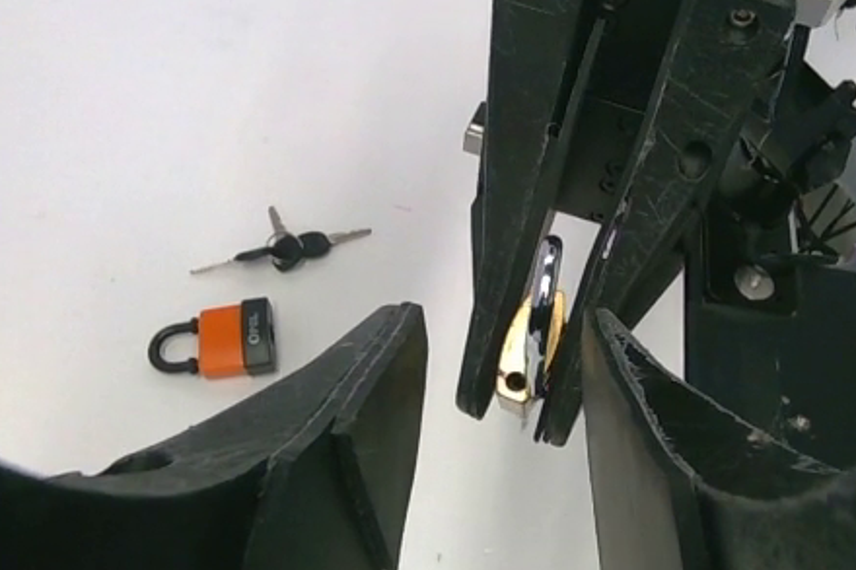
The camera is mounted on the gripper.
tool tip to the padlock seen at x=236, y=333 along axis: 15.7 cm
L/R of the padlock seen at x=236, y=333 w.r.t. gripper: left
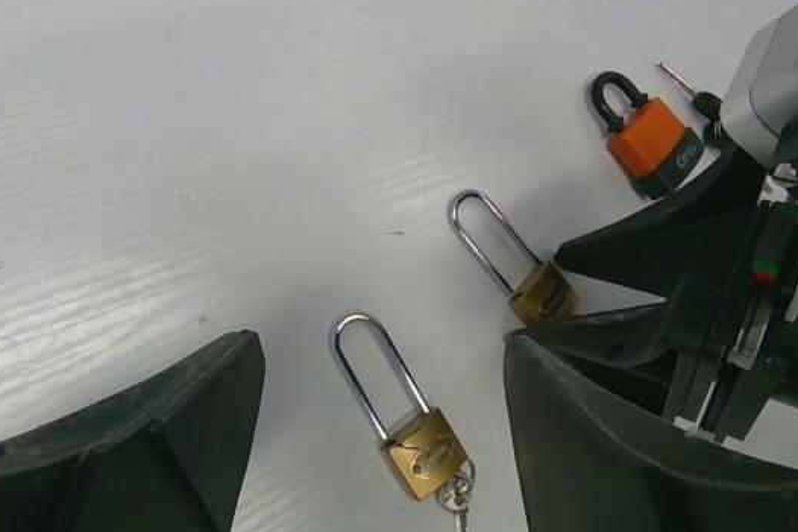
tool tip to the key seen at x=455, y=493 along axis: 0.7 cm
L/R of the key seen at x=455, y=493 w.r.t. gripper: right
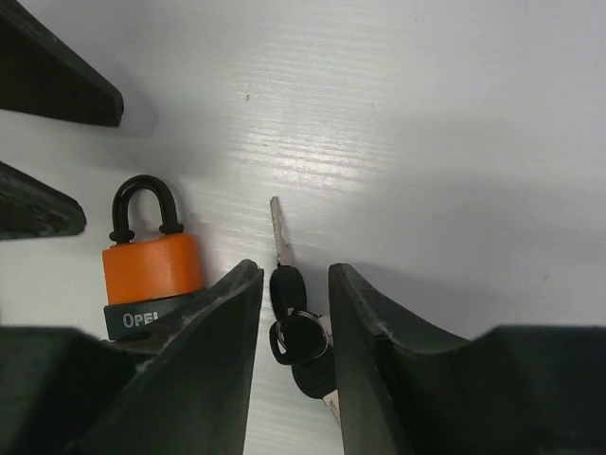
L/R of the padlock seen at x=152, y=275 w.r.t. gripper: left
